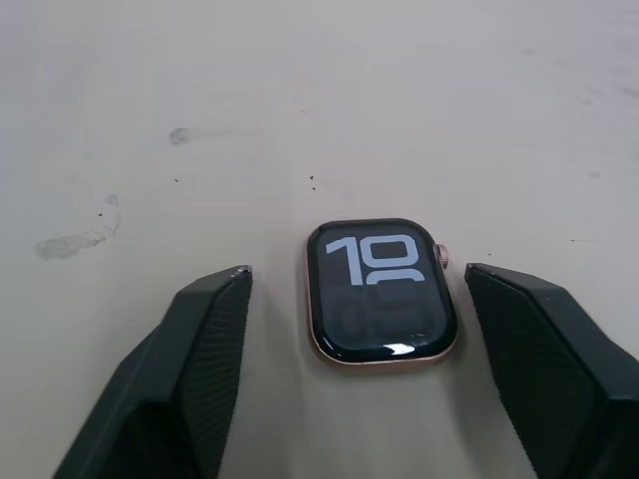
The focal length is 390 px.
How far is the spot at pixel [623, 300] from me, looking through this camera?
about 3.9 in
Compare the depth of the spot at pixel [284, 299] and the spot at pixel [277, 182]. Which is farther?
the spot at pixel [277, 182]
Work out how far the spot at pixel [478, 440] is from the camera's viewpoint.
about 3.4 in
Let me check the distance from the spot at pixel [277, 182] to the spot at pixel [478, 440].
about 3.5 in
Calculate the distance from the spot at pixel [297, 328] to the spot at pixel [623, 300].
about 3.3 in
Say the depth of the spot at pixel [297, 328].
about 3.9 in
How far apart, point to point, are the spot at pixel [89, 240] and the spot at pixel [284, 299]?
about 2.4 in
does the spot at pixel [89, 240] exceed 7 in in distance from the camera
no
